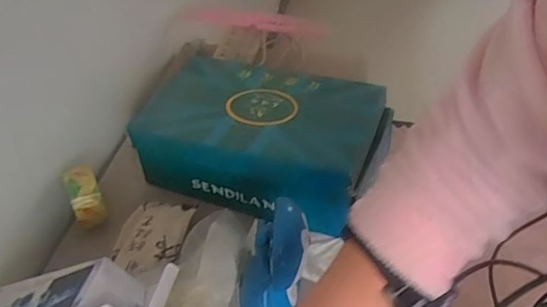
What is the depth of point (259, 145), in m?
0.687
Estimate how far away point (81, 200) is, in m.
0.643
